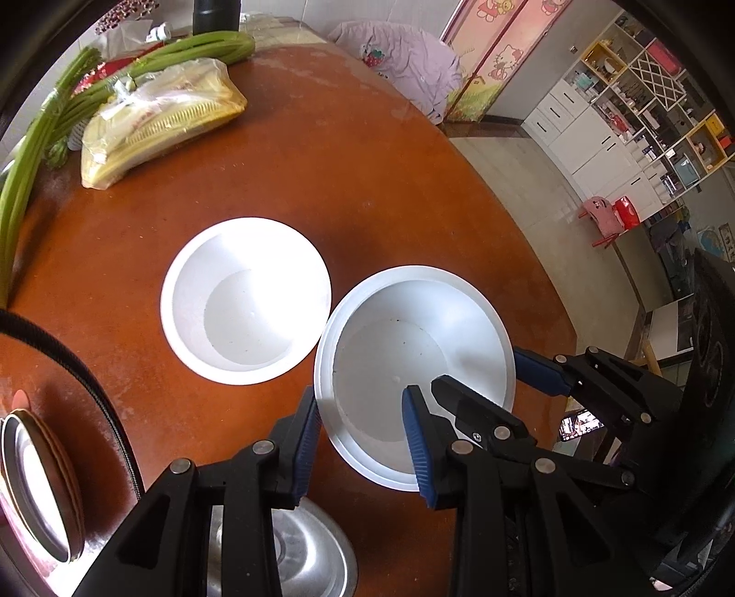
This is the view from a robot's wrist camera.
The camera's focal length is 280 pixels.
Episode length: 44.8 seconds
Q1. Estimate depth: the spot at <583, 344>. A rough figure will do.
A1. 137 cm.

Q2. What's the distance to the metal bowl at <299, 551> from the camera position? A rough figure will do.
A2. 16 cm.

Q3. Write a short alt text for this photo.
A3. Black gripper fingers reach over a brown table with two white bowls and some green vegetables in a home.

Q4. Between the spot at <158, 316> and the spot at <384, 267>, which is further from where the shot was taken?
A4. The spot at <384, 267>.

Q5. Checking: how far is the metal bowl at <299, 551> from the brown table at <368, 161>? A rough figure will do.
A5. 38 cm.

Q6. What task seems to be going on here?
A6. Picking up or moving a white bowl

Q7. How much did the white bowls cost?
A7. I can't tell what the bowls cost from a photo.

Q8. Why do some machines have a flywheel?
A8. A flywheel stores energy as it spins, which helps keep the machine running at a steady speed.

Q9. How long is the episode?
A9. The episode is 44.8 seconds long.

